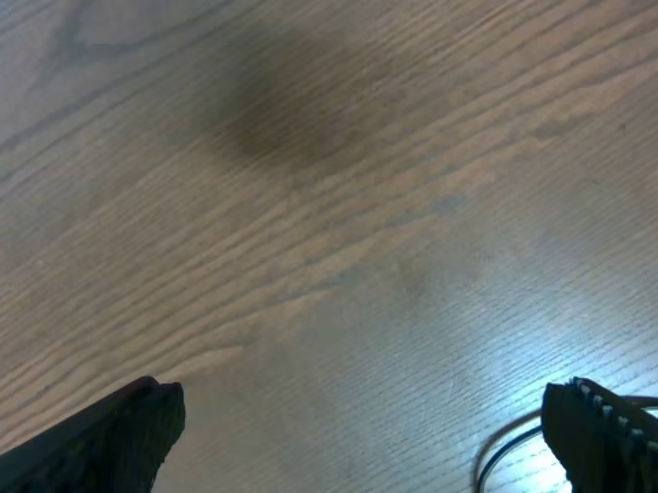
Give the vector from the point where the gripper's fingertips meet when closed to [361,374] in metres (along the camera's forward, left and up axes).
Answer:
(0.203, -0.015, -0.052)

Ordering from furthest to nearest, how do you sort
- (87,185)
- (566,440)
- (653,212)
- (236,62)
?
(87,185) > (236,62) > (653,212) > (566,440)

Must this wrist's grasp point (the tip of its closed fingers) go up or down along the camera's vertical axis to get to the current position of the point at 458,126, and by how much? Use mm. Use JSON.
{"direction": "up", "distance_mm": 113}

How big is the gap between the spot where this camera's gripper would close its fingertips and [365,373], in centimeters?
20.9

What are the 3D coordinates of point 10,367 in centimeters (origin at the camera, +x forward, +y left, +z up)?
(34.6, 23.4, -9.0)

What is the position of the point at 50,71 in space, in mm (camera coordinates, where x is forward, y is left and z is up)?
(341, 203, 128)

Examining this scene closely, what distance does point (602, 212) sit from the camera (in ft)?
0.882

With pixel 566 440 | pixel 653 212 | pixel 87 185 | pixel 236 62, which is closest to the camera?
pixel 566 440

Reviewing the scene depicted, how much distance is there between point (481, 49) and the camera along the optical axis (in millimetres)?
283

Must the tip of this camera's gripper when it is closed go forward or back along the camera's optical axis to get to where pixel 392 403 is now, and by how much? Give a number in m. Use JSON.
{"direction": "forward", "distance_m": 0.199}

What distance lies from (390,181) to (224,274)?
5.14 inches

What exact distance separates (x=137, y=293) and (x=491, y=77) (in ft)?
0.933

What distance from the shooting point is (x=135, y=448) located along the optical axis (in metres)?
0.084

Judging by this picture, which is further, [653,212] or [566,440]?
[653,212]

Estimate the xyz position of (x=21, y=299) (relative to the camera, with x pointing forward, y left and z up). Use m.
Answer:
(0.344, 0.225, -0.039)

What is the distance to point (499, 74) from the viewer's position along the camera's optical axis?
281 mm

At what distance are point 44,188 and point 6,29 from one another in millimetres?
122

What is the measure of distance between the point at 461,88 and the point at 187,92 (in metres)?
0.189

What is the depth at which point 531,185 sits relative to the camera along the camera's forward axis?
27.7 cm

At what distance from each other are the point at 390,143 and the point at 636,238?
0.555ft

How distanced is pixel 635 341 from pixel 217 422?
11.13 inches

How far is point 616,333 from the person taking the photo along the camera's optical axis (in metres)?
0.267

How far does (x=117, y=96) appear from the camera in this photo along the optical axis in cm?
33.1

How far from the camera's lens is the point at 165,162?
0.324 m

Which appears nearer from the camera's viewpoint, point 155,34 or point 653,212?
point 653,212

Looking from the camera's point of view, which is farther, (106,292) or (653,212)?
(106,292)

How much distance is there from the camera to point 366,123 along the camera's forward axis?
0.297 meters
